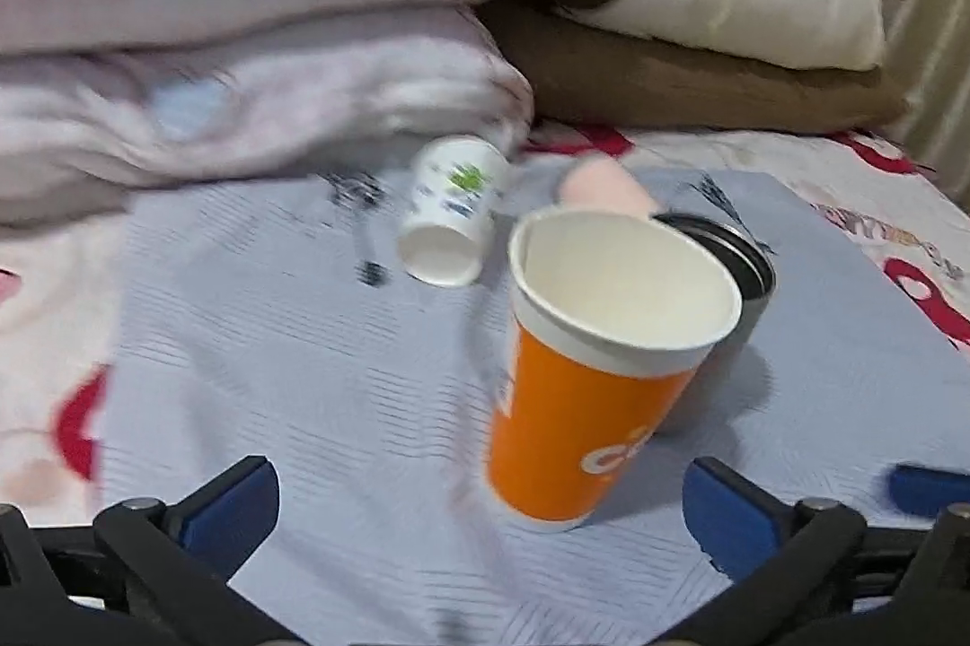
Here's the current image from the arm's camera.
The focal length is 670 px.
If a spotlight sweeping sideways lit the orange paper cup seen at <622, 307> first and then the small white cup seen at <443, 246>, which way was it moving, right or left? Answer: left
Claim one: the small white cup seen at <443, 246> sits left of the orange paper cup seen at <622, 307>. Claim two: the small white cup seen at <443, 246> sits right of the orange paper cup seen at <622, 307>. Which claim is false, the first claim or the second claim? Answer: the second claim
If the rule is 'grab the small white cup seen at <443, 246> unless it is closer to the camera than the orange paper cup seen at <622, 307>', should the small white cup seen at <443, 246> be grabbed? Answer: yes
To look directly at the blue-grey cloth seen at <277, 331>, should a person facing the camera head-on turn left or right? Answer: right
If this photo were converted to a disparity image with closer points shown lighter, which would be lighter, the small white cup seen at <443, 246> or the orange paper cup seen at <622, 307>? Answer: the orange paper cup
